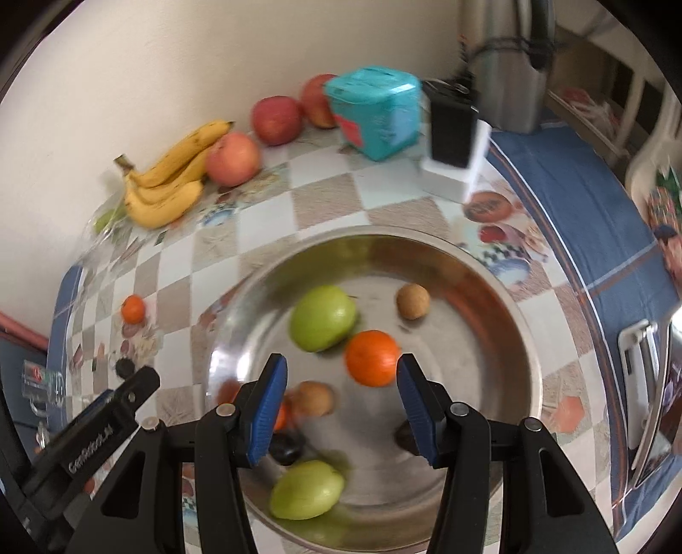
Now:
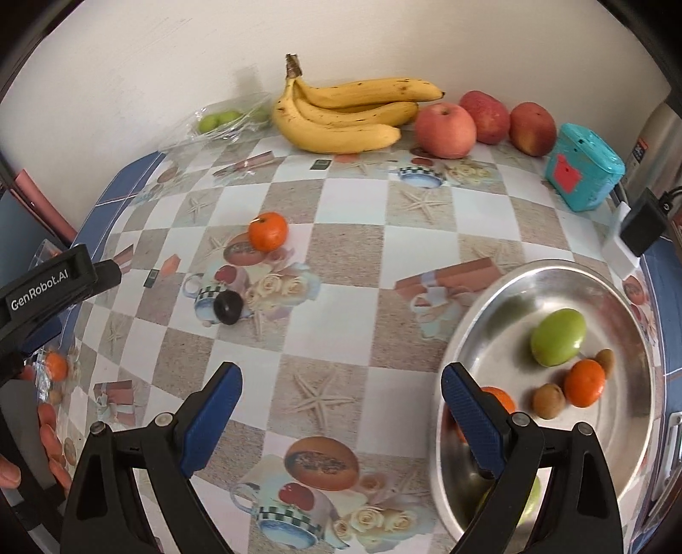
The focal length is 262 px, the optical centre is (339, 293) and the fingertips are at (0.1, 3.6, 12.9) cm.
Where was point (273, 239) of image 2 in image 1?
[133, 315]
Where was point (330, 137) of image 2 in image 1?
[159, 213]
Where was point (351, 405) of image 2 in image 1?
[190, 415]
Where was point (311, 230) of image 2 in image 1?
[156, 297]
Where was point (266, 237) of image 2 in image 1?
[129, 315]
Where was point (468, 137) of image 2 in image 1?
[243, 157]
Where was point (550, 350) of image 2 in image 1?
[301, 337]
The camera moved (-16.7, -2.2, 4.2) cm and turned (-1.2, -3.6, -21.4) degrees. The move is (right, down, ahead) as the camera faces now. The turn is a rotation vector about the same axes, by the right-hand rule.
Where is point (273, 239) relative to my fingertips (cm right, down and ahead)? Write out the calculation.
Match in image 1: (133, 315)
Lens distortion: too large to triangulate
Depth: about 21.4 cm
Right of the camera: about -5.6 cm
Down from the camera: about -4.6 cm
Offset = (right, down, depth) - fingertips = (-5.6, -4.6, 21.4) - (0.1, 3.6, 12.9) = (-5.7, -8.2, 8.5) cm
If I closed now, would that point be between the fingertips? no
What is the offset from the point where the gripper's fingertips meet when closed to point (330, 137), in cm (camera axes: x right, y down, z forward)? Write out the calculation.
Match in image 1: (159, 213)
Lens distortion: too large to triangulate
Depth: about 25.9 cm
Right of the camera: about -1.1 cm
Down from the camera: about -17.7 cm
Offset = (right, down, depth) - fingertips = (-1.1, -17.7, 25.9) - (0.1, 3.6, 12.9) = (-1.2, -21.3, 13.0) cm
If I closed now, would that point be between the fingertips? no
